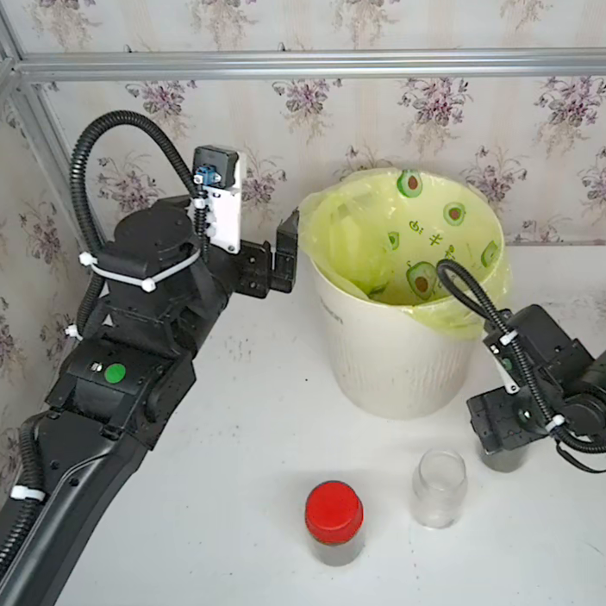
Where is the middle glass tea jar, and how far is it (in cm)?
(436, 496), 89.5 cm
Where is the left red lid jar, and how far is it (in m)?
(334, 511), 0.772 m
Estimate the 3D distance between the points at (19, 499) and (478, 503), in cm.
64.1
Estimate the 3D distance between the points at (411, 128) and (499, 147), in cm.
16.5
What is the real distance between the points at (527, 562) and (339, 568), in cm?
25.5
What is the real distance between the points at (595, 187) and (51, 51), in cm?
94.8
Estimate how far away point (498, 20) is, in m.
0.956
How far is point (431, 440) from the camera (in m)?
0.981
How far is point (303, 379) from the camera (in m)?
1.027
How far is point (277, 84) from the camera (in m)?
1.029
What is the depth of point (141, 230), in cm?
46.6
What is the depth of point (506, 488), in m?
0.914
